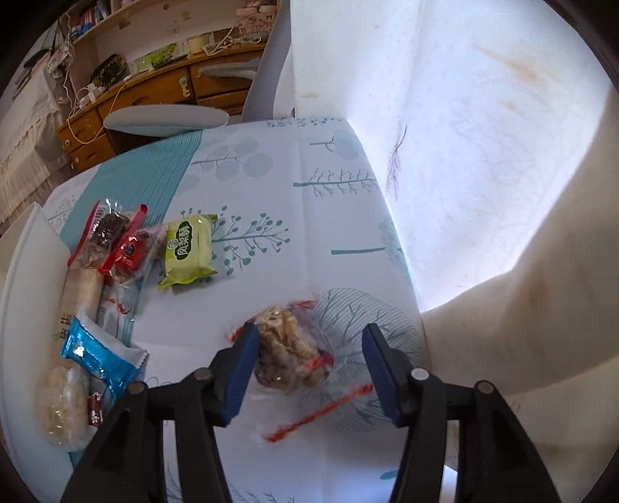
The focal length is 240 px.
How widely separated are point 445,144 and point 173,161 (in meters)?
0.307

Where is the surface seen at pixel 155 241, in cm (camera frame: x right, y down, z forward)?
(-12.5, -2.1, 16.1)

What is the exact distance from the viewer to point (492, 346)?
75mm

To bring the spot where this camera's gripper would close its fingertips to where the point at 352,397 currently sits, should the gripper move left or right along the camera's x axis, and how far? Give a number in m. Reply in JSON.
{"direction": "right", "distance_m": 0.025}

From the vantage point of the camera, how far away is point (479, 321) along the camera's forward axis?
85 mm

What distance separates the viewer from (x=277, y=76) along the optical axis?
0.996 ft

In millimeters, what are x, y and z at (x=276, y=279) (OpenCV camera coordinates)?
(-25, 9, 174)

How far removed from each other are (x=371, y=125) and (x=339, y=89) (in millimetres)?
74

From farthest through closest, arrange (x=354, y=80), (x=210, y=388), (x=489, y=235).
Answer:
(x=354, y=80) → (x=489, y=235) → (x=210, y=388)

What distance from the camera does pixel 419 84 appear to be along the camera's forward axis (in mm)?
119

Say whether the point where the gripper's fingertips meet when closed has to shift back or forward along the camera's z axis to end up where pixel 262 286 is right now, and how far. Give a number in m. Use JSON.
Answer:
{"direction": "forward", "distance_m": 0.042}

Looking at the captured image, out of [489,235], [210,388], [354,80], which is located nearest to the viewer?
[210,388]

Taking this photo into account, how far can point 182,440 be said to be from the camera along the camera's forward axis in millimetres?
44

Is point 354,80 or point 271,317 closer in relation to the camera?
point 271,317

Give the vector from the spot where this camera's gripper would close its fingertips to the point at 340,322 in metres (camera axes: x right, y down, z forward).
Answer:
(0.019, 0.002, 0.029)

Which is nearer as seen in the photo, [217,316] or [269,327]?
[269,327]

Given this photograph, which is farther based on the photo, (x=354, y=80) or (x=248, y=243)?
(x=354, y=80)

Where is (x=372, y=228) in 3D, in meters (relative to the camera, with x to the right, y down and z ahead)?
(0.054, -0.033, 0.199)

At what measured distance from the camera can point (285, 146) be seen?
10.27 inches

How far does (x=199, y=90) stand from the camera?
654mm

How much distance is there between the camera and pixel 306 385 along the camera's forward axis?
11.4 cm

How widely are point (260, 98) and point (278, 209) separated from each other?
285mm

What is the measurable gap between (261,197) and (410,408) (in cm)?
20.6

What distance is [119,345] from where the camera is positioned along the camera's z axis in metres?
0.130

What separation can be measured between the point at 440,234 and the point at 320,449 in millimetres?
156

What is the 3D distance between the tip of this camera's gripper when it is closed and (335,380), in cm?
4.0
